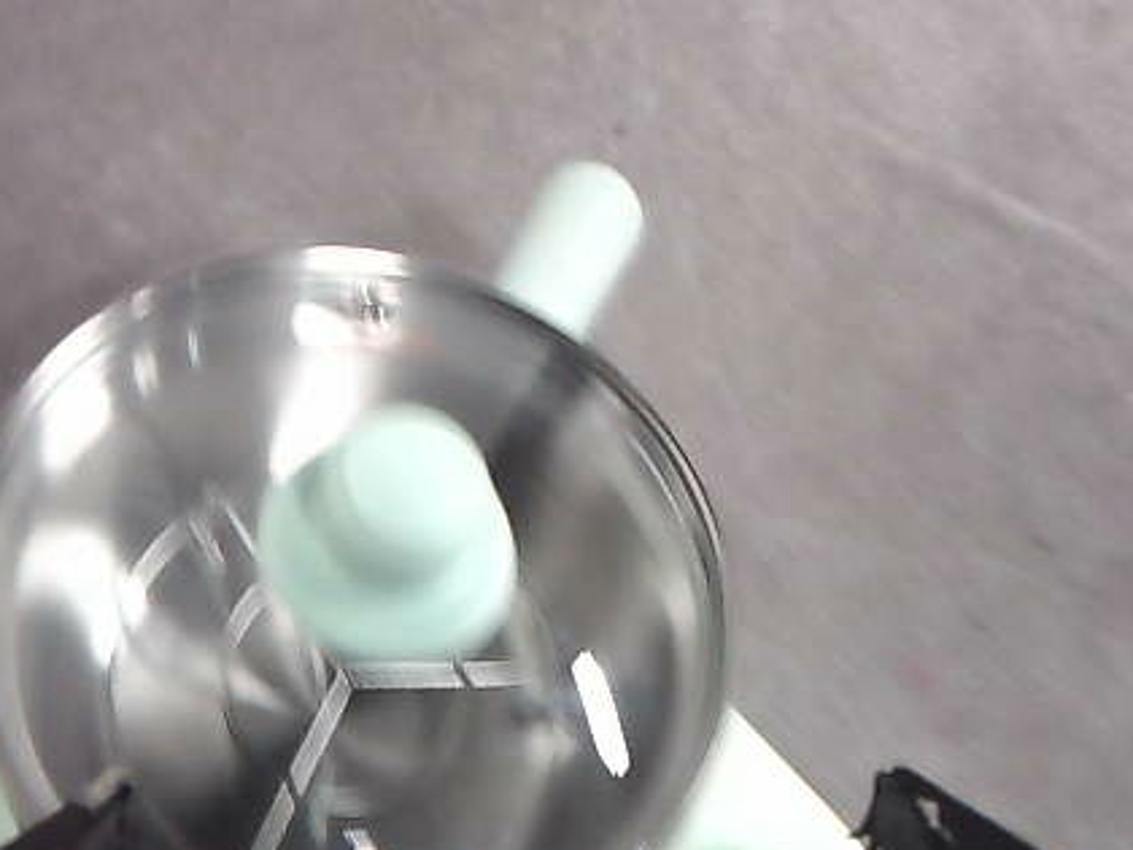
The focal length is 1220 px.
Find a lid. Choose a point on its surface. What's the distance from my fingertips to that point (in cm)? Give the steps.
Where the fingertips would meet: pixel (518, 813), depth ~ 12.3 cm
Lid: pixel (101, 592), depth ~ 24.8 cm
Forward = object depth - fingertip depth = 24.8 - 12.3 = 12.5 cm
Right of the fingertips ~ -8.3 cm
Down from the fingertips ~ -1.5 cm
Distance = sqrt(forward**2 + right**2 + down**2) = sqrt(12.5**2 + (-8.3)**2 + (-1.5)**2) = 15.1 cm
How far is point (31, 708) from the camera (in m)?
0.23
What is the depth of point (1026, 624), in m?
0.47
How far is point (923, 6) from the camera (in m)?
0.63
